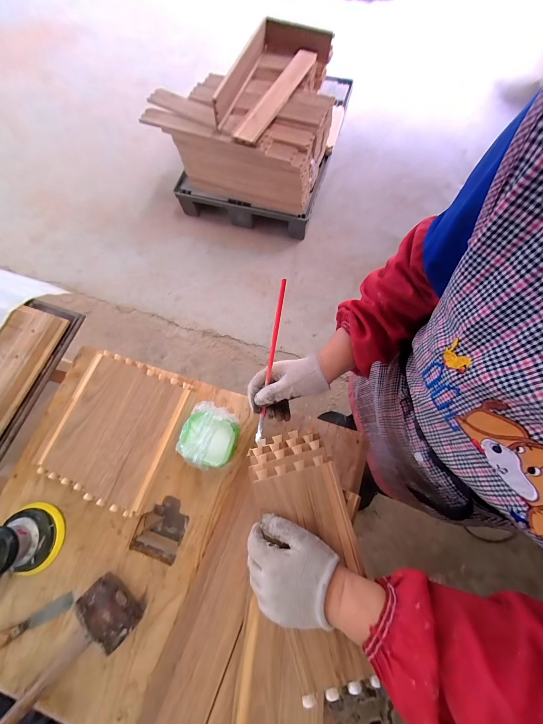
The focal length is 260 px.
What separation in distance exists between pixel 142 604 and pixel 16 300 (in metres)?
0.672

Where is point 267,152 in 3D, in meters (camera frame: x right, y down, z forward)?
(-0.020, -0.988, 1.236)

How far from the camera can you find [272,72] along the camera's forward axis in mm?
1542

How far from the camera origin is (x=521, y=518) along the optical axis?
222 mm

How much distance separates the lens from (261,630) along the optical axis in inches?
14.51

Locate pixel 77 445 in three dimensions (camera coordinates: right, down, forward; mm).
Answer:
(-359, 156, 488)

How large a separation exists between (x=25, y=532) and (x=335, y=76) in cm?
276.8

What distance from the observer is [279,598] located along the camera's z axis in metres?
0.289

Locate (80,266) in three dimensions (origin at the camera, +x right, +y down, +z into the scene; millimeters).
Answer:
(-1070, -538, 1474)

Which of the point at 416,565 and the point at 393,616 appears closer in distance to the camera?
the point at 393,616

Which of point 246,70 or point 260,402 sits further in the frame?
point 246,70

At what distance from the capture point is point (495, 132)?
177.5 cm

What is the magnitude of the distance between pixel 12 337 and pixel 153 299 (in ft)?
3.212

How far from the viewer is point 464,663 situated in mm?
212

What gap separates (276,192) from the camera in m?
1.360

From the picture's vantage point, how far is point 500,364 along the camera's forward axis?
0.675ft

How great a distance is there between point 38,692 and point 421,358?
754 mm

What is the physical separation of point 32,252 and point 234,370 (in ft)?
4.386

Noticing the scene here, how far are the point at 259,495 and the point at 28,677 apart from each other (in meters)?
0.517

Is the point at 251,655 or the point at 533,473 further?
the point at 251,655

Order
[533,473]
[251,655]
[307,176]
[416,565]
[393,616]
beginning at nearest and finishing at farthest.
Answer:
[533,473]
[393,616]
[251,655]
[416,565]
[307,176]

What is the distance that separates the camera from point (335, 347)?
392mm

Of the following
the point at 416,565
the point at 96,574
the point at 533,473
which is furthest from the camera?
the point at 416,565
